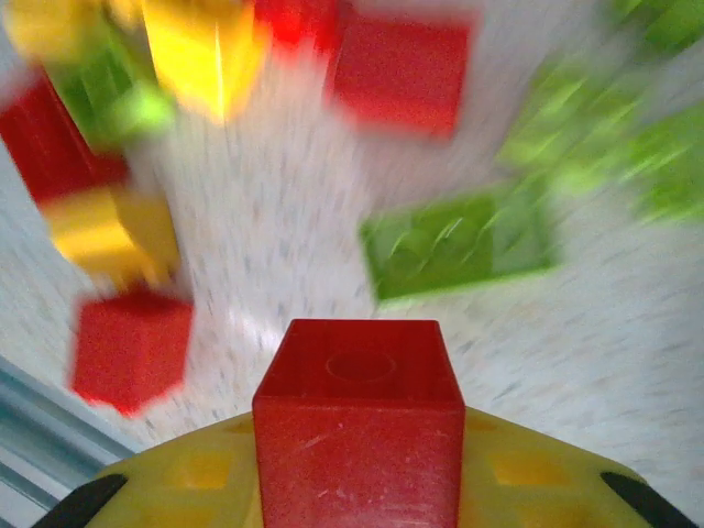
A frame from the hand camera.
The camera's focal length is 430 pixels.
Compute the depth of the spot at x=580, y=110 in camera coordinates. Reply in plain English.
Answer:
It's about 0.127 m away.
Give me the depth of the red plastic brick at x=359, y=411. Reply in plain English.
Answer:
About 0.061 m.
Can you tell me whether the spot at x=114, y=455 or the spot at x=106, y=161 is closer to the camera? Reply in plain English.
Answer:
The spot at x=106, y=161.
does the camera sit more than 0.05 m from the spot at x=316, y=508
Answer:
Yes.
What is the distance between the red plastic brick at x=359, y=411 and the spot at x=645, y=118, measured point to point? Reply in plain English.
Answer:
Roughly 0.144 m in a straight line.
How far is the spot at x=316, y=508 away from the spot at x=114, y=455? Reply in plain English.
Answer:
Approximately 0.183 m.
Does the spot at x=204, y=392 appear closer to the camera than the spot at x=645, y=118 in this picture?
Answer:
No.
